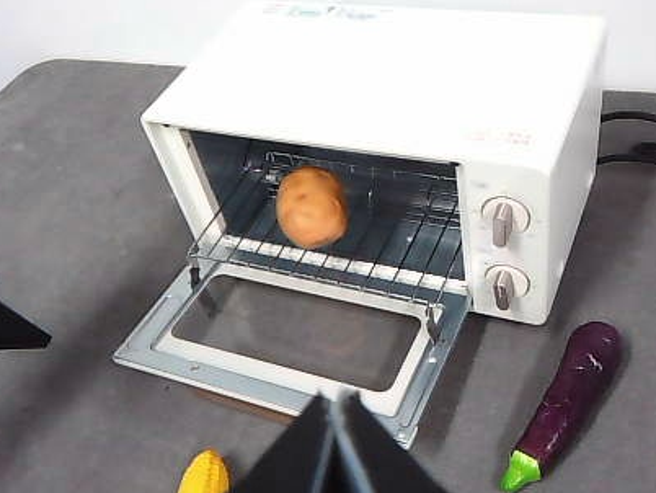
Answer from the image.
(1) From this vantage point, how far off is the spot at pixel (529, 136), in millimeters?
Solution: 536 mm
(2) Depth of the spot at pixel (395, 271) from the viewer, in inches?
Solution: 26.5 in
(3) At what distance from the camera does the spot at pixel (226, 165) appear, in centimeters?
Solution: 73.1 cm
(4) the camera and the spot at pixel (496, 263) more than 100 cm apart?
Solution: No
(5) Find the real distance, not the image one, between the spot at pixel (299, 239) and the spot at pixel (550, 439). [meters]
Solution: 0.265 m
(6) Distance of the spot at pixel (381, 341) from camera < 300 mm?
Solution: No
